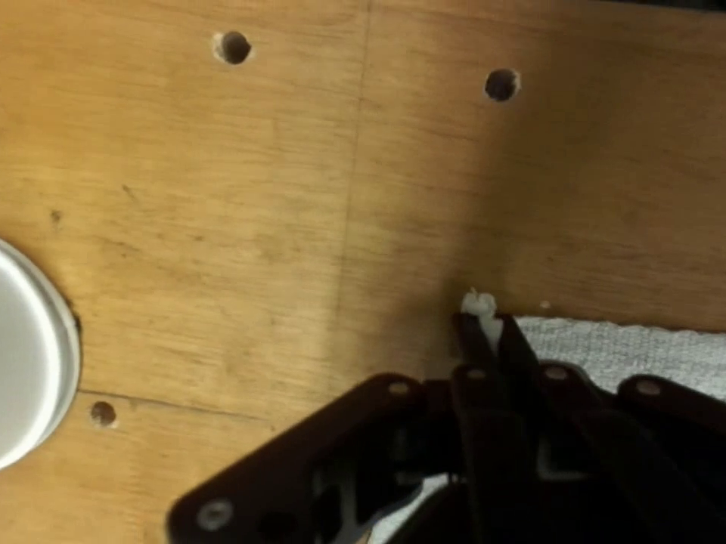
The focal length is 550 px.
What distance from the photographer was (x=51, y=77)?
178mm

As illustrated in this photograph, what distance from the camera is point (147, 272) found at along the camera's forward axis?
0.613 feet

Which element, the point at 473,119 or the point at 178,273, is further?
the point at 178,273

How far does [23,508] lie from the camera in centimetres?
21.4

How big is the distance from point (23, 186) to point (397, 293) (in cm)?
12.8

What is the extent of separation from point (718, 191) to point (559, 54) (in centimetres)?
6.1

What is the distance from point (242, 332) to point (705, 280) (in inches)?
5.72

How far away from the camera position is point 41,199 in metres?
0.187

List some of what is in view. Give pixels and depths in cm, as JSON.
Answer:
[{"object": "towel", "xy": [692, 370], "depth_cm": 16.6}]

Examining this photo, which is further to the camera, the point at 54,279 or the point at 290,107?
the point at 54,279

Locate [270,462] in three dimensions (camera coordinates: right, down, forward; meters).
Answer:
(-0.016, 0.033, 0.097)

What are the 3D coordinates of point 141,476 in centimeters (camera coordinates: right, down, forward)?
(-8.0, 7.4, 20.3)

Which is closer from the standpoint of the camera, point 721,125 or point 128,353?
point 721,125

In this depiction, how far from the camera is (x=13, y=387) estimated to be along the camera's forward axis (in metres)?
0.181

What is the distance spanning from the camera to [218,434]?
196mm

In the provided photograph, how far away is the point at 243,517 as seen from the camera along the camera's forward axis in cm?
8.5

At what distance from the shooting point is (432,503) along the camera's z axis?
9.0 centimetres

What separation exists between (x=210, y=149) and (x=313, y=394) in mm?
86
